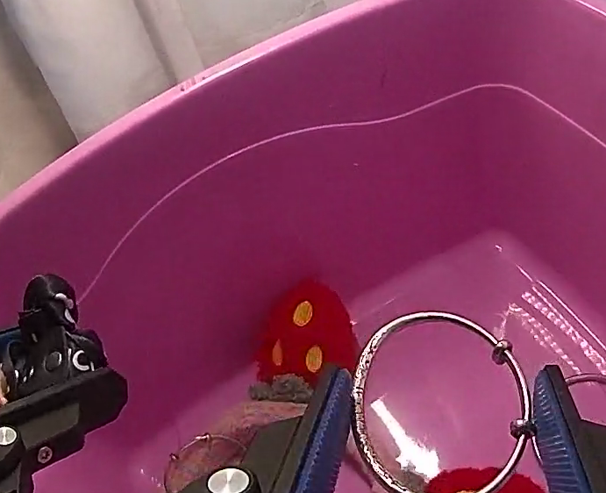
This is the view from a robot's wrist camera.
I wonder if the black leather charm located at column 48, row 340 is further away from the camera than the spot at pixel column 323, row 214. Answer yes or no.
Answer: No.
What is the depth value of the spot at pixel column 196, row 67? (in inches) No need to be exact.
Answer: About 19 in.
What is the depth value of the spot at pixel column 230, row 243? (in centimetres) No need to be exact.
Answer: About 27 cm.
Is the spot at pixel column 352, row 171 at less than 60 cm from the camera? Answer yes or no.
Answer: Yes.
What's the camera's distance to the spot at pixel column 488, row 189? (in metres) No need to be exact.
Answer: About 0.32 m.
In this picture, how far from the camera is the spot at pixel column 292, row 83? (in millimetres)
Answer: About 231 mm.
